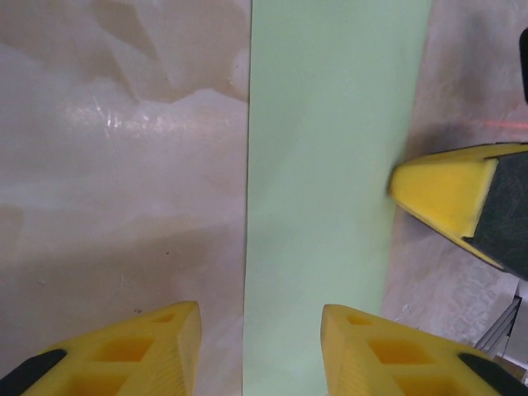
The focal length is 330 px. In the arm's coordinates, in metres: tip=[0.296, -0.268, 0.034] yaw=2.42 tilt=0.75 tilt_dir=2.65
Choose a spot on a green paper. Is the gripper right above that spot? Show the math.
Green paper: pixel (336, 62)
Where the gripper would land: (222, 291)
Gap right in the picture ≈ 0.050 m
Gap up in the picture ≈ 0.073 m
Picture right, in the arm's axes = (cos(yaw), sin(yaw)) = (cos(2.42), sin(2.42)) = (-0.751, 0.661)
Picture up, in the arm's axes = (-sin(yaw), cos(yaw)) = (-0.661, -0.751)
Move = gap right × picture right + gap up × picture up = 0.050 × (-0.751, 0.661) + 0.073 × (-0.661, -0.751) = (-0.086, -0.022) m
Goal = tip + move = (0.296, -0.268) + (-0.086, -0.022) = (0.210, -0.290) m
Length of the move = √((-0.086)² + (-0.022)²) = 0.089 m
Lined up (within 0.02 m)? 0.089 ≥ 0.02, so no
